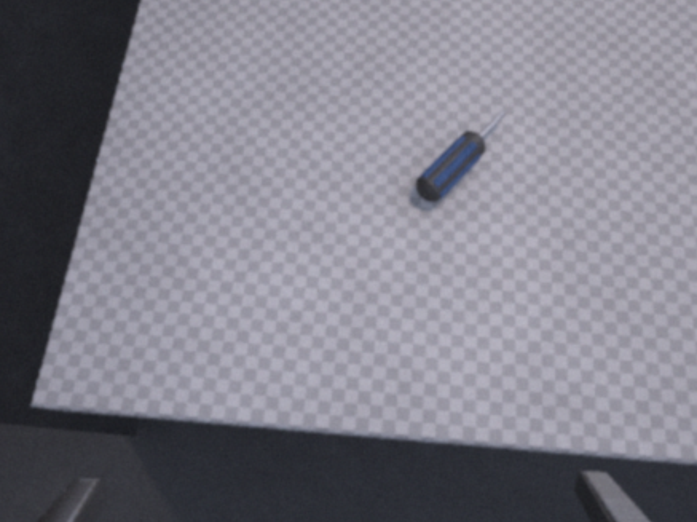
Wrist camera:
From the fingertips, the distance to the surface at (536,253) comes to 27.5 cm.
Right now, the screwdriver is 27.4 cm from the gripper tips.
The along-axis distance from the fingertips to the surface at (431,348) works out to 19.6 cm.
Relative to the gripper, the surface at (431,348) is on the right.
